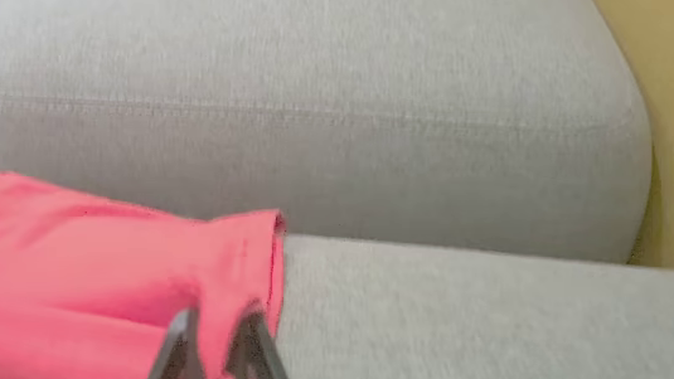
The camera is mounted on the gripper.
From where the picture was taken, the surface at <9, 57> is about 439 millimeters away.
From where the picture was taken, the surface at <120, 10> is about 477 millimeters away.
From where the picture was taken, the surface at <421, 281> is about 275 millimeters away.
From where the picture was taken, the surface at <531, 39> is about 506 millimeters away.
From where the picture was taken, the surface at <486, 4> is about 536 millimeters away.
From where the picture was taken, the surface at <573, 13> is about 559 millimeters away.
The camera sees the surface at <379, 287> at a depth of 266 millimeters.
The distance from the surface at <120, 10> to the surface at <486, 4> is 284 millimeters.
